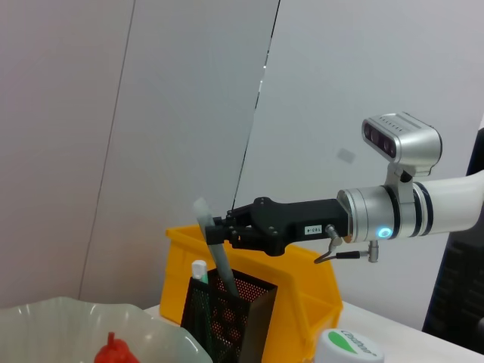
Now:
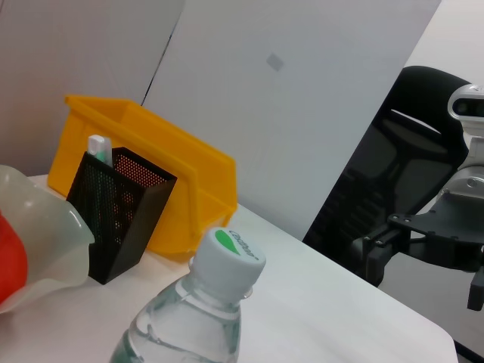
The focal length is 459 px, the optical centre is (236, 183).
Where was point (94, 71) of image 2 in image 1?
[185, 202]
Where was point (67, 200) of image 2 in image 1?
[181, 326]
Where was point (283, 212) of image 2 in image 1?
[393, 301]
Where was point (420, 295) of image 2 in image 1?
out of view
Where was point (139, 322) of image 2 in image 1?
out of view
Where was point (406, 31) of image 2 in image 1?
[470, 98]
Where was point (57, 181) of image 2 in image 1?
[169, 310]
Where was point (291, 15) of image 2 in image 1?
[351, 111]
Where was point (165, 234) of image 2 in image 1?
[277, 345]
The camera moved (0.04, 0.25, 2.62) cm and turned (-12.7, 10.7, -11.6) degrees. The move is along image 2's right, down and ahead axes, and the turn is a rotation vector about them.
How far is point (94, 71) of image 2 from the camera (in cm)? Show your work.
Same point in image 1: (185, 202)
Lens distortion: small
Without the rotation = (185, 202) rotated by (12.7, -10.7, 11.6) degrees = (101, 78)
Shift in x = 101 - 94 = 7 px, too small to triangulate
Depth ~ 69.4 cm
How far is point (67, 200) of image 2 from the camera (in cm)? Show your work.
Same point in image 1: (181, 326)
Lens distortion: small
Without the rotation = (181, 326) rotated by (12.7, -10.7, 11.6) degrees = (77, 202)
Shift in x = 77 - 67 = 10 px
Pixels from centre = 77 - 236 = -159 px
Depth = (focal length * move right - pixels from centre * move ahead) / shift = (459 * 0.04 - (-159) * 2.62) / 10 = (18.36 - (-416.58)) / 10 = 434.94 / 10 = 43.5 cm
